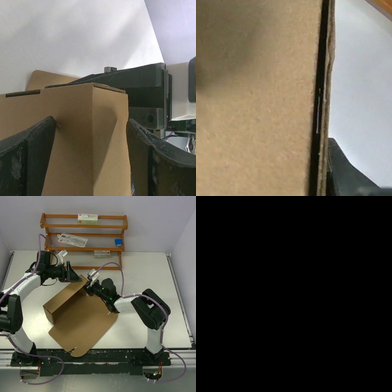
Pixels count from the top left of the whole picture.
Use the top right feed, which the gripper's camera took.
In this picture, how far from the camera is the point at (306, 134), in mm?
67 millimeters
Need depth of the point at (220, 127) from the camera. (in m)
0.068 meters
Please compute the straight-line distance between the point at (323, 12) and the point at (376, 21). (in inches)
10.6 inches
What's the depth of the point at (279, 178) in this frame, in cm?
6.4 centimeters
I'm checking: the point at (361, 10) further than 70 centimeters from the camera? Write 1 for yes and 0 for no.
0
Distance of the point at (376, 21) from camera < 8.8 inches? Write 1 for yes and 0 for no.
0
